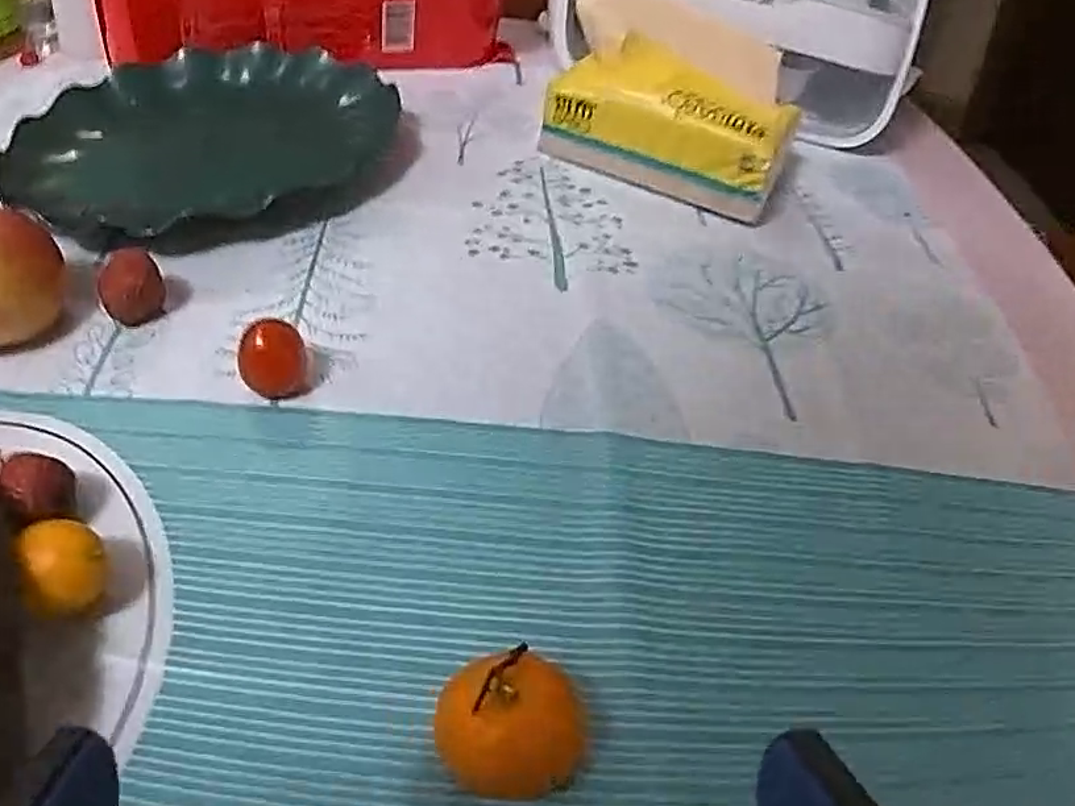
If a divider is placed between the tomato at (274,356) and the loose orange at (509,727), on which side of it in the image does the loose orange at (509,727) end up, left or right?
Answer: Right
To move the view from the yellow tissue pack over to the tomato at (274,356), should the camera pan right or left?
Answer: Left
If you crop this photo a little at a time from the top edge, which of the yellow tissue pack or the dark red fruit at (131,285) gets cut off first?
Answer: The yellow tissue pack
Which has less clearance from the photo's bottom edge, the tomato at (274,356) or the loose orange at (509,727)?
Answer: The loose orange
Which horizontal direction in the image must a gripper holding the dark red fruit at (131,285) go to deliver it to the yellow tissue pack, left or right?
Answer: Right
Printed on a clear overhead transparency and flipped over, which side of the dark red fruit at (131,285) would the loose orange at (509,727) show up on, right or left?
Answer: Left
